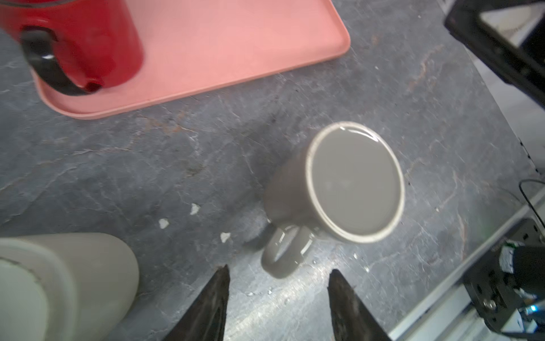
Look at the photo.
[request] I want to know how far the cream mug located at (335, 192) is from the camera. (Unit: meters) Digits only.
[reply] 0.119
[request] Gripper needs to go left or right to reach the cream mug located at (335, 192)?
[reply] right
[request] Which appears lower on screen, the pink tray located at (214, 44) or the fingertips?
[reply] the fingertips
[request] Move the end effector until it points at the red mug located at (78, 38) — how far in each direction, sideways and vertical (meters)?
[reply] left 0.148 / up 0.105
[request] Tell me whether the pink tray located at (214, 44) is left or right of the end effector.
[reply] left
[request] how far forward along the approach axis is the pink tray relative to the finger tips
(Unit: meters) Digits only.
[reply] 0.226
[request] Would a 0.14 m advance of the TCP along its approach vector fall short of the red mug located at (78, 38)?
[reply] no
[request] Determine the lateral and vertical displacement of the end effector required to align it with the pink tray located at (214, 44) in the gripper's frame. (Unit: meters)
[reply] left 0.079 / up 0.112
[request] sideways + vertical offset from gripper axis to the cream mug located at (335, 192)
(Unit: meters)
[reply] right 0.037 / up 0.022
